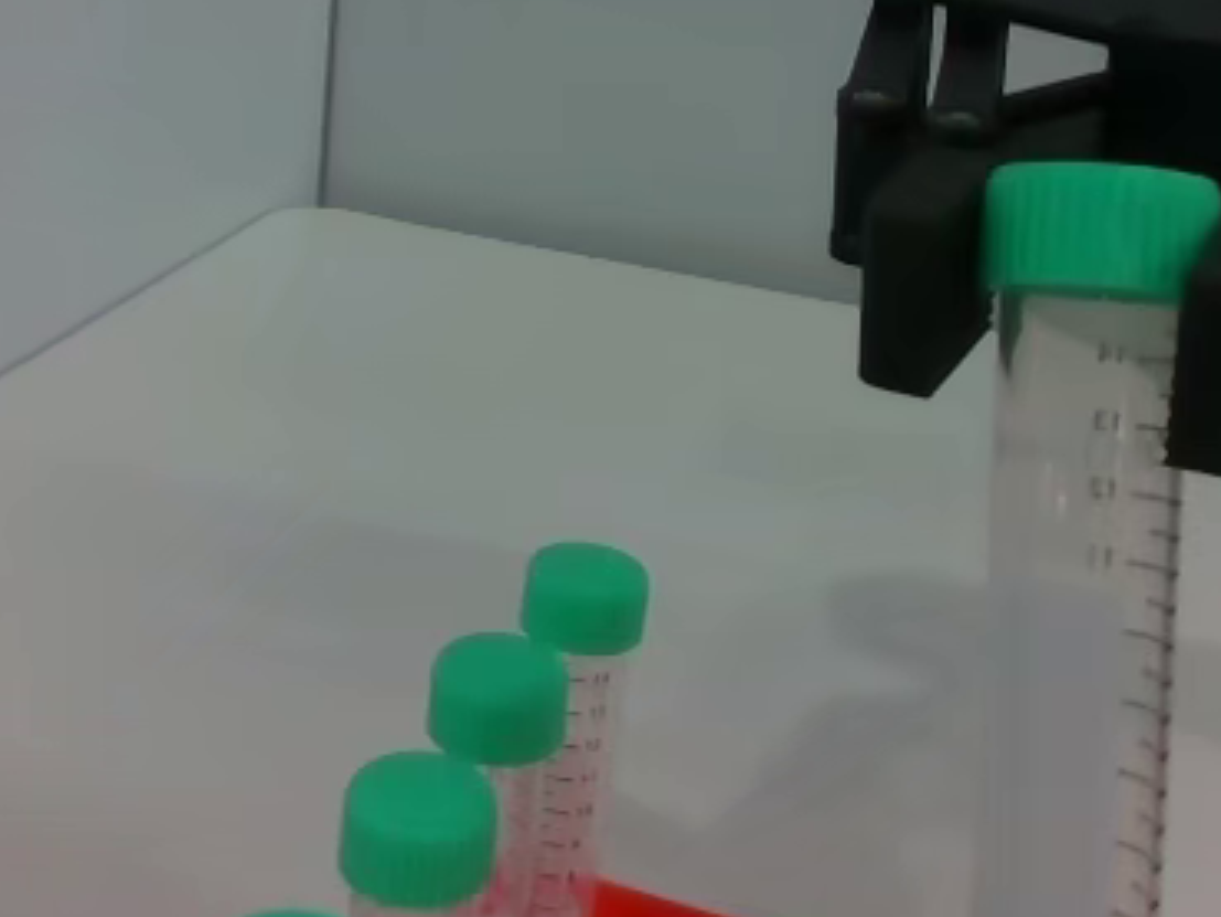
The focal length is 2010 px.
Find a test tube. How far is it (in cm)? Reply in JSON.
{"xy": [418, 809], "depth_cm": 26.2}
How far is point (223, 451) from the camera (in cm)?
63.3
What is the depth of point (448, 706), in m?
0.292
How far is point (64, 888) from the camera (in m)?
0.422
